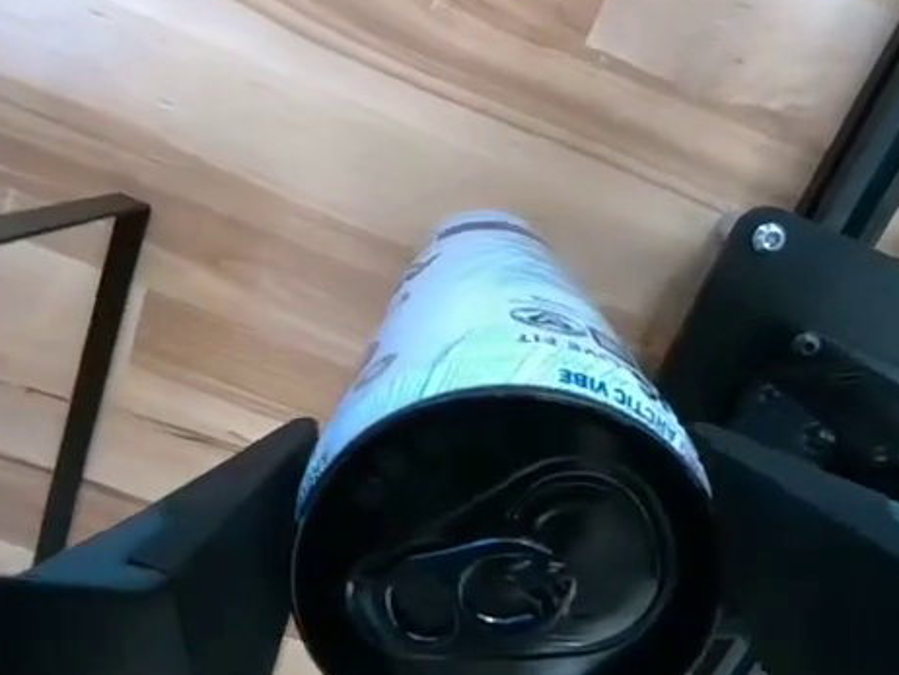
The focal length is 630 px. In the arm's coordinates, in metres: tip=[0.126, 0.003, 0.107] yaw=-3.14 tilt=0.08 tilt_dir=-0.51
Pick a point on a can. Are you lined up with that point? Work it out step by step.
Can: at (508, 563)
Going straight down, the gripper lands at: (518, 442)
Gap right in the picture ≈ -0.001 m
Gap up in the picture ≈ -0.004 m
Picture right, in the arm's axes = (cos(yaw), sin(yaw)) = (cos(-3.14), sin(-3.14)) = (-1.000, -0.002)
Picture up, in the arm's axes = (-sin(yaw), cos(yaw)) = (0.002, -1.000)
Move = gap right * picture right + gap up * picture up = -0.001 * (-1.000, -0.002) + (-0.004) * (0.002, -1.000) = (0.001, 0.004) m
Goal = tip + move = (0.126, 0.003) + (0.001, 0.004) = (0.127, 0.007) m
Distance to move = sqrt(0.001^2 + 0.004^2) = 0.004 m
Lined up (within 0.02 m)? 0.004 < 0.02, so yes
